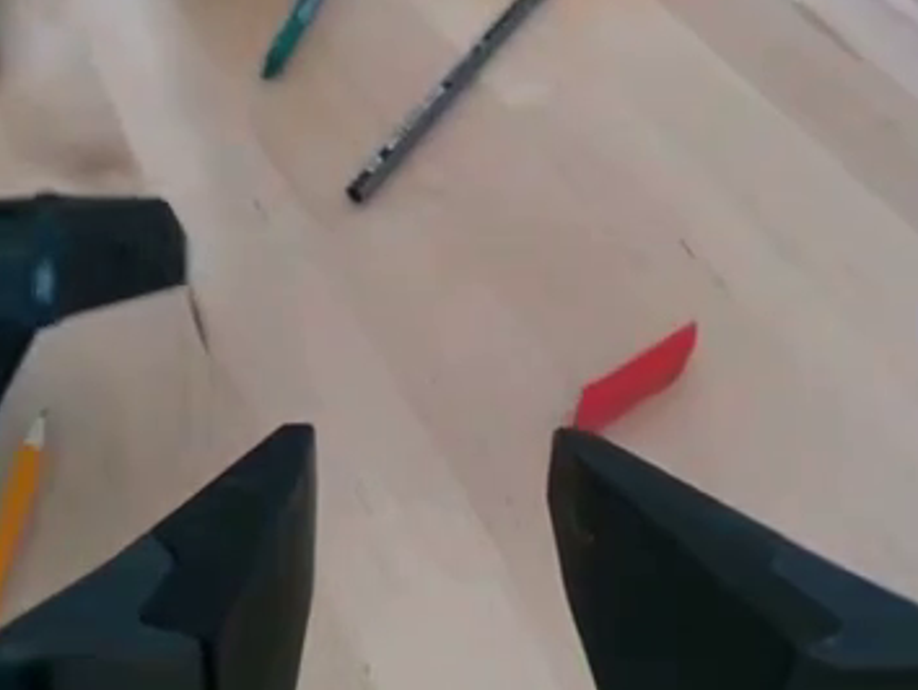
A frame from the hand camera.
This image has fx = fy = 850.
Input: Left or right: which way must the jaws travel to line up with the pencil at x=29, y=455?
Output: left
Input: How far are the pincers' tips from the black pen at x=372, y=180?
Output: ~216 millimeters
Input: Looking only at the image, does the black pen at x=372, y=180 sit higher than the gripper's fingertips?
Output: yes
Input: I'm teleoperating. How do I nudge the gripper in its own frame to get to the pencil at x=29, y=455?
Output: left: 108 millimeters, down: 72 millimeters, forward: 135 millimeters
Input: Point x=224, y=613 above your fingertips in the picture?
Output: no
